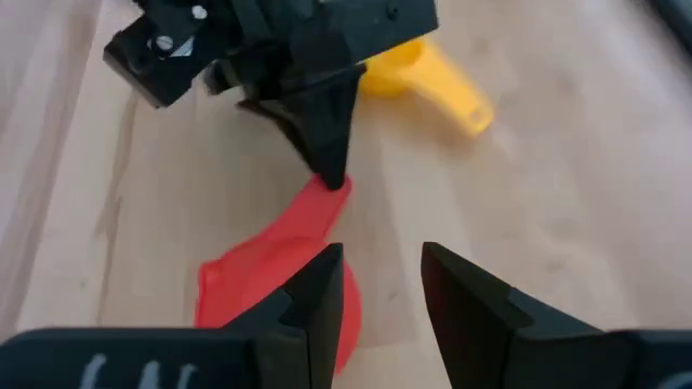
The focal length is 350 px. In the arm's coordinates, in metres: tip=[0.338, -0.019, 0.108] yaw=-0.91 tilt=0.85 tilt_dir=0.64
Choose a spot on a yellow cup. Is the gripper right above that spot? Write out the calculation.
Yellow cup: at (414, 68)
Going straight down, the gripper lands at: (362, 317)
Offset right in the picture ≈ 0.041 m
Offset up in the picture ≈ 0.171 m
Picture right, in the arm's axes = (cos(yaw), sin(yaw)) = (cos(-0.91), sin(-0.91)) = (0.614, -0.790)
Picture up, in the arm's axes = (-sin(yaw), cos(yaw)) = (0.790, 0.614)
Move = offset right * picture right + offset up * picture up = 0.041 * (0.614, -0.790) + 0.171 * (0.790, 0.614) = (0.160, 0.073) m
Goal = tip + move = (0.338, -0.019) + (0.160, 0.073) = (0.498, 0.054) m
Length of the move = sqrt(0.160^2 + 0.073^2) = 0.176 m
Lined up (within 0.02 m)? 0.176 >= 0.02, so no
